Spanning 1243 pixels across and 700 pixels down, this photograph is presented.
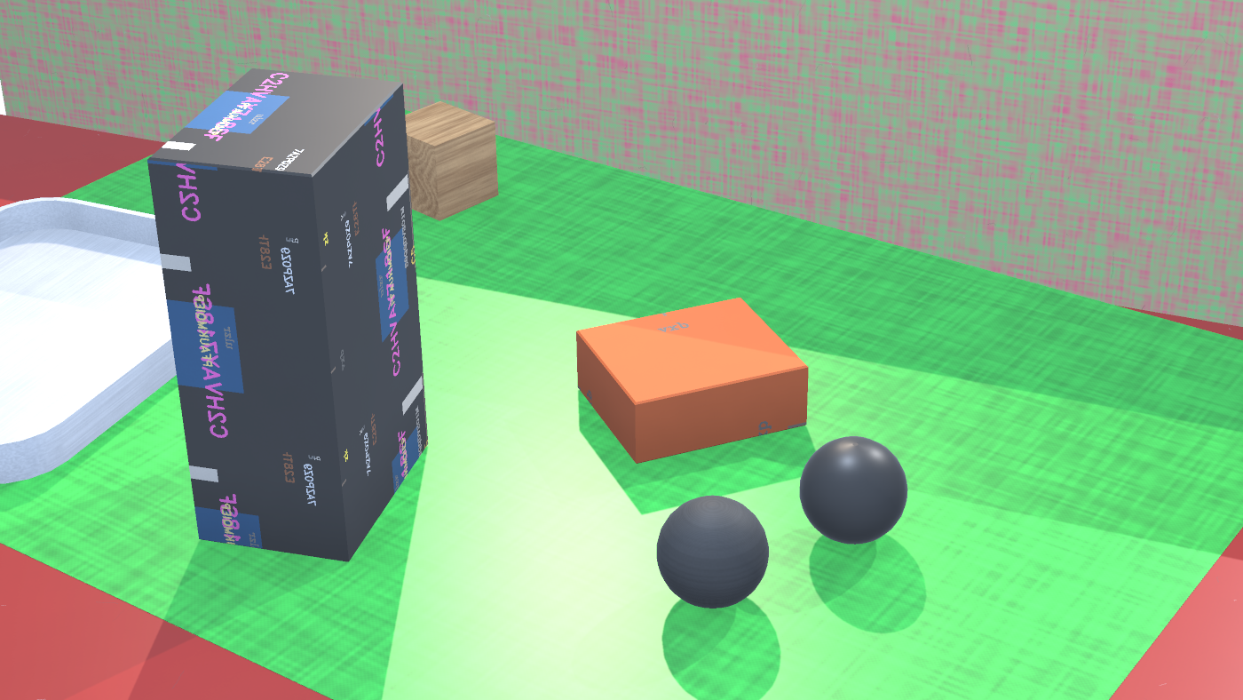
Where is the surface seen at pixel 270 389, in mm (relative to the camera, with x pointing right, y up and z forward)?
(-134, -15, 802)

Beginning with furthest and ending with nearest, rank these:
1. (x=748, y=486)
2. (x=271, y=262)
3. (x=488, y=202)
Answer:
(x=488, y=202) > (x=748, y=486) > (x=271, y=262)

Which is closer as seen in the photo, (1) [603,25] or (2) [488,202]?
(2) [488,202]

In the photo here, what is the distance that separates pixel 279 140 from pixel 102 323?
0.871 feet

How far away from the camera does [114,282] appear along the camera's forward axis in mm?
1043

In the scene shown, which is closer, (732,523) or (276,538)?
(732,523)

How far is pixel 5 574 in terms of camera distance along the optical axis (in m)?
0.831

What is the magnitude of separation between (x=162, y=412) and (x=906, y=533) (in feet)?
1.103

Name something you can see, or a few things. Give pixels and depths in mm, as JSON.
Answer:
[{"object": "box", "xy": [691, 379], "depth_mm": 895}, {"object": "block", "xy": [450, 160], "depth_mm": 1096}]

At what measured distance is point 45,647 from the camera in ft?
2.588

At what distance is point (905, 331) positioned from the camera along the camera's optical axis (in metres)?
0.993

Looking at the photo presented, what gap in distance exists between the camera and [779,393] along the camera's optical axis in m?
0.905

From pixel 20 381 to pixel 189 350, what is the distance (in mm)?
189

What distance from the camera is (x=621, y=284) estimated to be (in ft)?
3.409

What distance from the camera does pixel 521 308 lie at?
40.10 inches

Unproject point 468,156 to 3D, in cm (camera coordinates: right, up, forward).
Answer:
(-8.1, 10.2, 110.5)

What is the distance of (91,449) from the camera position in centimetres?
91.1

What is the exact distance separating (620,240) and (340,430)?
0.308 meters
